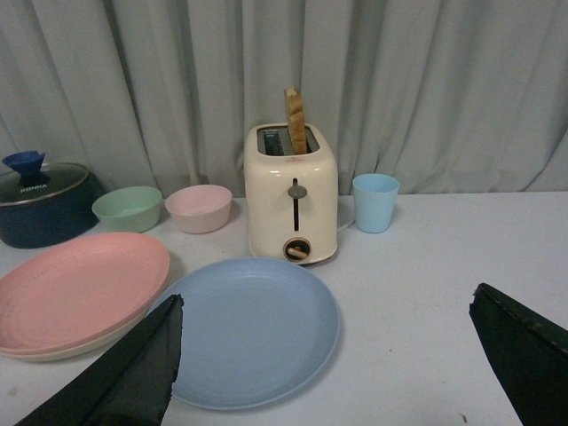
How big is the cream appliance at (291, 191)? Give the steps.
True size ≈ 17.6 cm
Opposite edges: (291, 142), (291, 261)
Apparent size = 261 - 142 = 119 px
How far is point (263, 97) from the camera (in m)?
0.59
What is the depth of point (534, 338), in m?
0.08
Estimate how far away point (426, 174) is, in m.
0.68
